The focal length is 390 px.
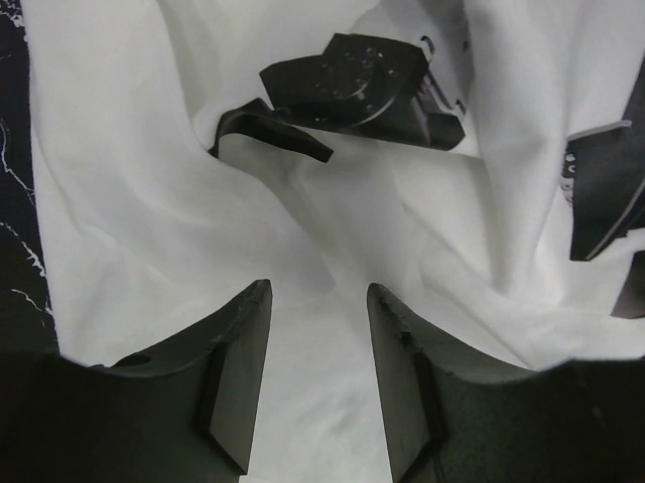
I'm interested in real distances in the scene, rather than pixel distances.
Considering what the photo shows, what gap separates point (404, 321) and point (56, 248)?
0.576 ft

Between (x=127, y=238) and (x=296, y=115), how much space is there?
103 mm

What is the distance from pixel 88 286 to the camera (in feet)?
0.637

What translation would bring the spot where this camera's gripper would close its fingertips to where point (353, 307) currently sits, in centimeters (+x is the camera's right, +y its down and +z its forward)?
(1.6, 1.1, 4.0)

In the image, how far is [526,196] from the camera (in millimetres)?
136

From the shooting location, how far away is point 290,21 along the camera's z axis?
159 mm

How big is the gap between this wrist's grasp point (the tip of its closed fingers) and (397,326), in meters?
0.051

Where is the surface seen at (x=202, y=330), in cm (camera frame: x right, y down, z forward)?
(-3.0, 2.1, 9.7)

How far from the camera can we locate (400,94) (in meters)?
0.130

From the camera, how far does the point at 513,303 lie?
178mm

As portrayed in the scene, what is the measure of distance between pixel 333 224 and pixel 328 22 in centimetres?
8.3

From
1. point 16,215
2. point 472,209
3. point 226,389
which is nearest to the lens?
point 226,389

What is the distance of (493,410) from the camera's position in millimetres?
47

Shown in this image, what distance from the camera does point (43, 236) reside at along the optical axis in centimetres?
19.4

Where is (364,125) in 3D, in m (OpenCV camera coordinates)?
(0.014, -0.041, 0.135)

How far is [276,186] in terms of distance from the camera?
0.579ft

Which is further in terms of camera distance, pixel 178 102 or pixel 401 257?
pixel 401 257

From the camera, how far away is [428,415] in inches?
2.73

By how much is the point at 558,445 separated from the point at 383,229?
14.3 cm

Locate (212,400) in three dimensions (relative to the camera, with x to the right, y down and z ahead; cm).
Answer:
(-2.2, 3.1, 7.8)

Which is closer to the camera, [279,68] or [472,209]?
[279,68]

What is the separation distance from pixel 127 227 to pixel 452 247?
0.148 meters

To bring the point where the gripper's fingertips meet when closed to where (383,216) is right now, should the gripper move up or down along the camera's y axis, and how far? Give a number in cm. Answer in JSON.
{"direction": "up", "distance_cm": 3.2}

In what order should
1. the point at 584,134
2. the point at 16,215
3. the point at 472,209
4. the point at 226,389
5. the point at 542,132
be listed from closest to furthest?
the point at 226,389 < the point at 542,132 < the point at 584,134 < the point at 472,209 < the point at 16,215

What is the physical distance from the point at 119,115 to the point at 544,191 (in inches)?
6.57

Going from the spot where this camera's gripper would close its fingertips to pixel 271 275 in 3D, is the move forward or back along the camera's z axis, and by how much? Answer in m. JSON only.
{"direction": "forward", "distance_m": 0.035}

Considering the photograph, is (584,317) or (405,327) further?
(584,317)
